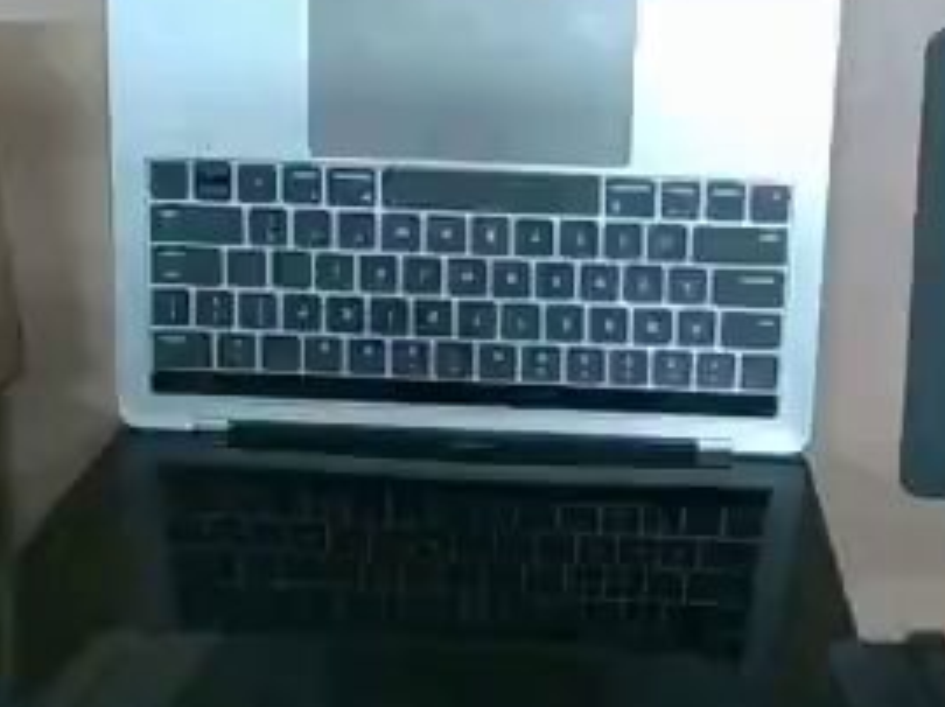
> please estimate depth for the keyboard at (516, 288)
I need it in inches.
23.0
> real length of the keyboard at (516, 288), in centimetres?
27.3
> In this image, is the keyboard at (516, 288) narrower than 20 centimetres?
yep
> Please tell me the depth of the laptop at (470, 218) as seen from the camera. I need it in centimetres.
57.8
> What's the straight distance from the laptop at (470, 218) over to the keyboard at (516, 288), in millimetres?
36
